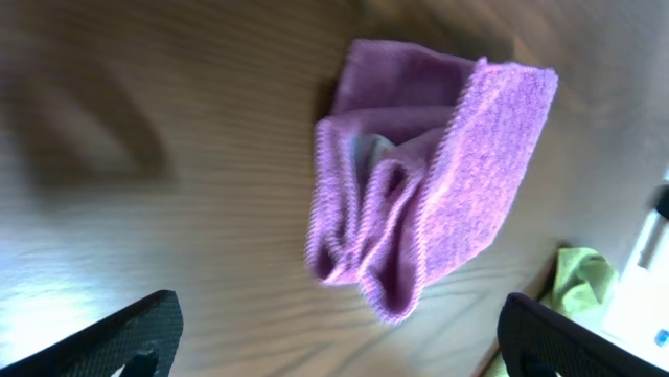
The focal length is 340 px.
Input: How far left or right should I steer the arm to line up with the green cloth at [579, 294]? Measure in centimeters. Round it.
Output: 30cm to the right.
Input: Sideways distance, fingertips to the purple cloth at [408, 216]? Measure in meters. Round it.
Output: 0.03m to the right.
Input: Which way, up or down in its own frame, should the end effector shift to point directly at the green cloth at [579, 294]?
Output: Down.
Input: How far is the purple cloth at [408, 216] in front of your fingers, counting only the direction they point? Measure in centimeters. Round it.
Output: Around 6cm.
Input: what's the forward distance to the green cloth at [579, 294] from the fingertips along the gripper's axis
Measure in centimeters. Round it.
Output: Around 24cm.
